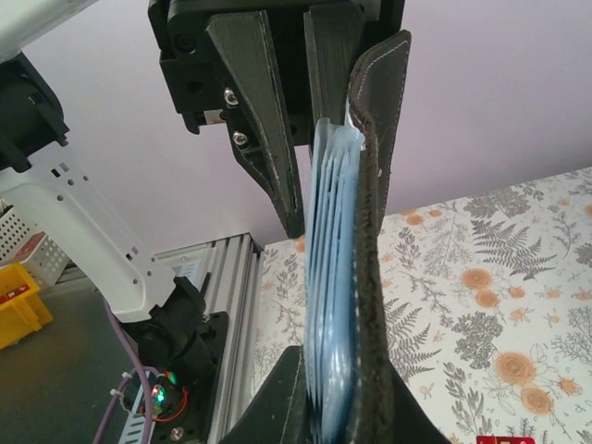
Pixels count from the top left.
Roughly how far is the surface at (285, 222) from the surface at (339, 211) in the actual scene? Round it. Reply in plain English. approx 5 centimetres
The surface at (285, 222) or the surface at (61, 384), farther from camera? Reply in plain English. The surface at (61, 384) is further away.
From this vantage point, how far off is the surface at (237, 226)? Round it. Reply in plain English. I'd say 80 centimetres.
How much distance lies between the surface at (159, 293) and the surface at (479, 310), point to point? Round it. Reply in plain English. Roughly 40 centimetres in a straight line.
